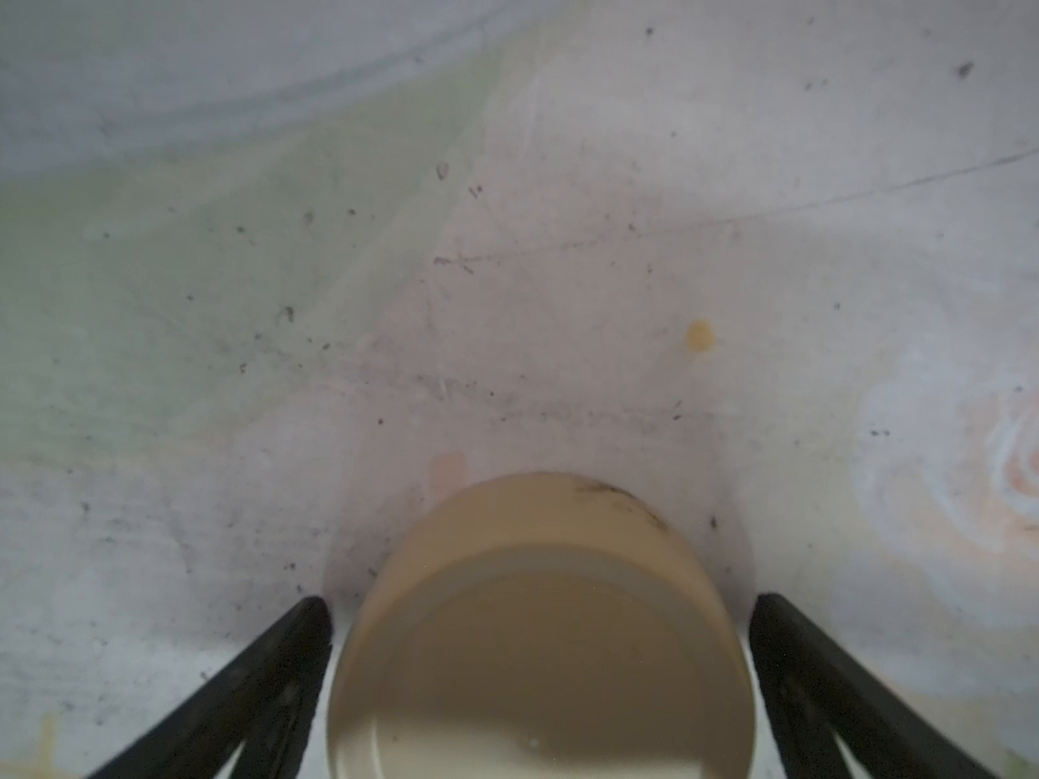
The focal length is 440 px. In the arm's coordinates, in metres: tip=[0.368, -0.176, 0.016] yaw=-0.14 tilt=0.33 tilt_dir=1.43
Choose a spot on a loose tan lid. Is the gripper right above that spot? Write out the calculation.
Loose tan lid: pixel (545, 641)
Where the gripper would land: (547, 624)
Error right in the image ≈ 0.000 m
Error up in the image ≈ 0.010 m (measured in the arm's xy plane; from this camera angle, the point appears below the landing spot)
Image right, in the arm's axes = (cos(yaw), sin(yaw)) = (cos(-0.14), sin(-0.14)) = (0.990, -0.140)
Image up, in the arm's axes = (-sin(yaw), cos(yaw)) = (0.140, 0.990)
Move = error right · image right + error up · image up = 0.000 · (0.990, -0.140) + 0.010 · (0.140, 0.990) = (0.001, 0.010) m
Goal = tip + move = (0.368, -0.176) + (0.001, 0.010) = (0.369, -0.166) m
Distance to move = √(0.001² + 0.010²) = 0.010 m
Lined up (within 0.02 m)? 0.010 < 0.02, so yes
